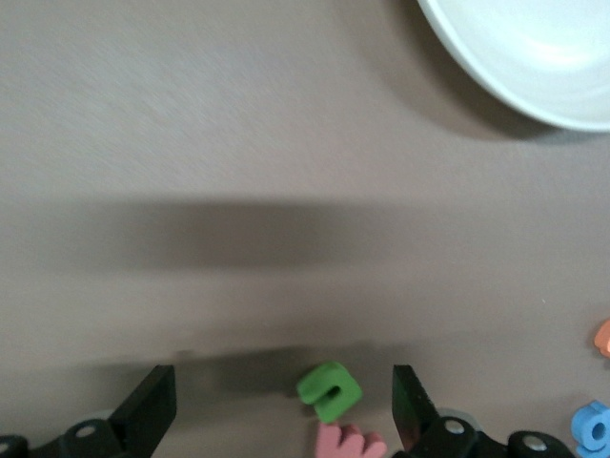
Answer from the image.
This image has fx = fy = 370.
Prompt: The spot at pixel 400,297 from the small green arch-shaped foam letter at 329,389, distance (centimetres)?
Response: 5.6

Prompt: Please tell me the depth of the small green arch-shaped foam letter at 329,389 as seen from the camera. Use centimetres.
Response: 17.7

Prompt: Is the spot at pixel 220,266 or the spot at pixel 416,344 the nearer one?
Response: spot at pixel 220,266

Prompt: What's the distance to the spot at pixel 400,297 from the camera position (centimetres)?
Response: 18.0

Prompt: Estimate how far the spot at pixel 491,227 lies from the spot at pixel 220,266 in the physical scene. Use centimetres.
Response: 13.5

